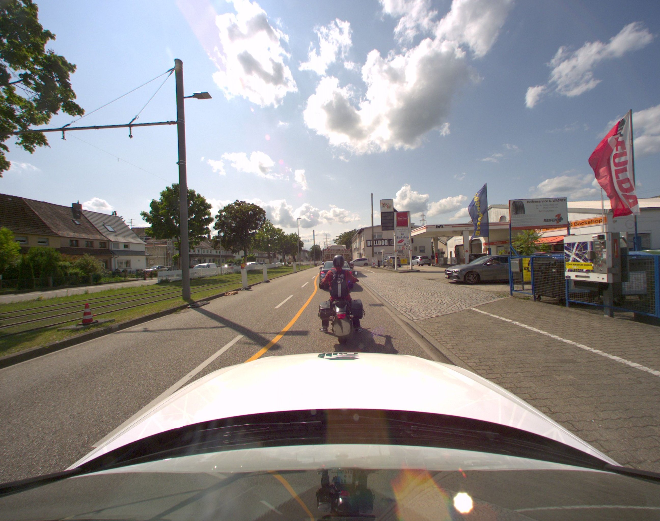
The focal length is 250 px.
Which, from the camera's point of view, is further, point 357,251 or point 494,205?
point 357,251

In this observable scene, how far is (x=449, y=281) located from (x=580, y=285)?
7890 millimetres

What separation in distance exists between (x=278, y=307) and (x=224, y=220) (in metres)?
36.3

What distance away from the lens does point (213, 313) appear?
779 cm

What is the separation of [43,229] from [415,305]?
43.2 metres

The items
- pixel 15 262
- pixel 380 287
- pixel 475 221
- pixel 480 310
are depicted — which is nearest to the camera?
pixel 480 310

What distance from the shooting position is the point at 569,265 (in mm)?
5820

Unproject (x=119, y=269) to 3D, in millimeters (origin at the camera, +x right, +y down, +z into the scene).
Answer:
(-32929, 1559, 37750)

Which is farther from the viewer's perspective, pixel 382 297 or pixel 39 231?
pixel 39 231

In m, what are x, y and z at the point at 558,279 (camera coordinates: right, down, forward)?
(6.06, 0.55, 6.70)

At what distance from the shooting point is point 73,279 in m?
22.3

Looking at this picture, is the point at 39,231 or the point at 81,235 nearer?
the point at 39,231

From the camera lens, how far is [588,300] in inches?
273

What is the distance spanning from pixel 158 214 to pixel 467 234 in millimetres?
32270

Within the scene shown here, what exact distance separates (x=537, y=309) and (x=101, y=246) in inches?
1928

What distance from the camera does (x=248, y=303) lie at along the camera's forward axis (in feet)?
30.4

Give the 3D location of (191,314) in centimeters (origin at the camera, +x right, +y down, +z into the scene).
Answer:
(-453, 172, 779)

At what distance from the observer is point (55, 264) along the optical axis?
20696 millimetres

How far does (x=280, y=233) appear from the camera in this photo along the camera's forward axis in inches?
2357

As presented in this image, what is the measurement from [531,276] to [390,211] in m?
18.9

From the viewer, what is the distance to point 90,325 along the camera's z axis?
20.0ft

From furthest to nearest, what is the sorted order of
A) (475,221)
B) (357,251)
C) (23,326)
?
(357,251) → (475,221) → (23,326)

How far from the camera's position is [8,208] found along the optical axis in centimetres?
2763
